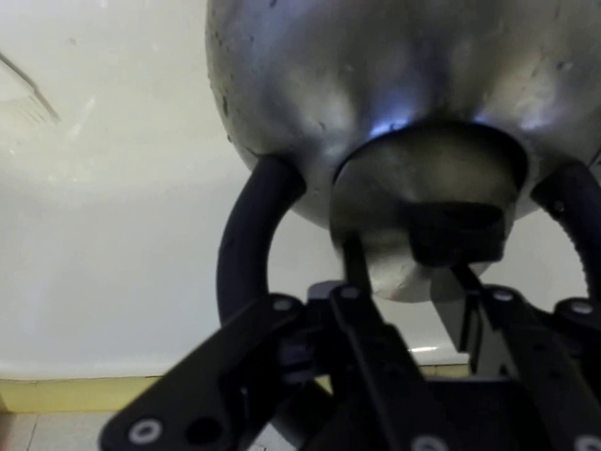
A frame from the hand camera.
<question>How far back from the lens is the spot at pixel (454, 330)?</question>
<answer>14.4 cm.</answer>
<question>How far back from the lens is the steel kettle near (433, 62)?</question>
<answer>11.9 cm.</answer>
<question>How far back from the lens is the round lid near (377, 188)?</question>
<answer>13.7 cm.</answer>
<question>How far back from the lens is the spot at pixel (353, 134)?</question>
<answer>13.4 cm.</answer>
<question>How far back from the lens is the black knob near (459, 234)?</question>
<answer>12.8 cm.</answer>
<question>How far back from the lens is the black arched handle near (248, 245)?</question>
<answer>14.1 cm.</answer>
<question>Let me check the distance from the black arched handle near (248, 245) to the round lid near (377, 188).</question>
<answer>4.3 cm.</answer>
